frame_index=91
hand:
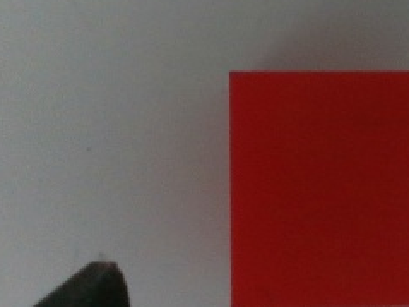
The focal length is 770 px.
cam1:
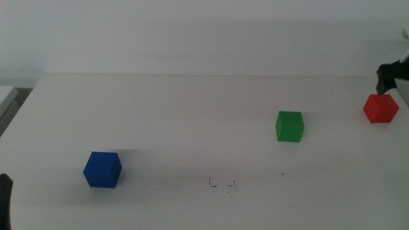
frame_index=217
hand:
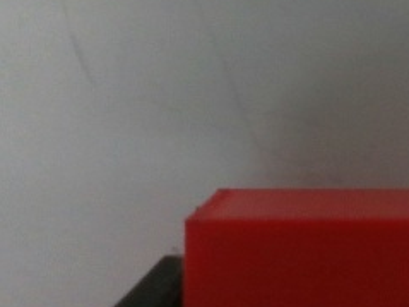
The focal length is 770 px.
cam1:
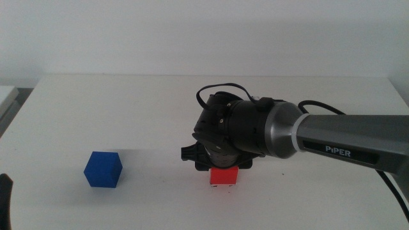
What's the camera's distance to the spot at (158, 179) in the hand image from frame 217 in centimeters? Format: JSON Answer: {"estimate_cm": 15.1}
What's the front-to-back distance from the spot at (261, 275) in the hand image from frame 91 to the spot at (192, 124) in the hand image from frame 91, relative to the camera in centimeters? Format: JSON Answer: {"estimate_cm": 5.1}
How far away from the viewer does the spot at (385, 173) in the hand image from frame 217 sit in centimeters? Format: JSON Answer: {"estimate_cm": 14.9}
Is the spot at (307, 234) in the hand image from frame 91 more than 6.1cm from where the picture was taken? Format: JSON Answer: {"estimate": true}
